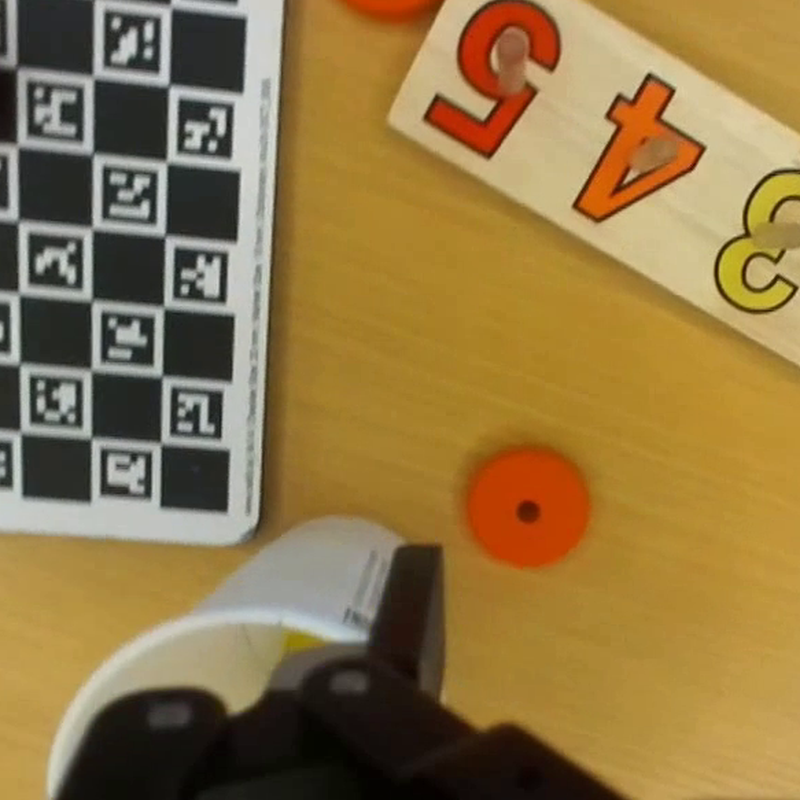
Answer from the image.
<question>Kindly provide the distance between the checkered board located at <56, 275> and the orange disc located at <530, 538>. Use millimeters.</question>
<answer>155 millimeters</answer>
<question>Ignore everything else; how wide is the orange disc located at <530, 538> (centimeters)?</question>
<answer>3.9 centimeters</answer>
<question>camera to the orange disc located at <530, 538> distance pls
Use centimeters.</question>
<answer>30.5 centimeters</answer>
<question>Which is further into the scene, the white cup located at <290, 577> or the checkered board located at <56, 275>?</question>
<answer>The checkered board</answer>
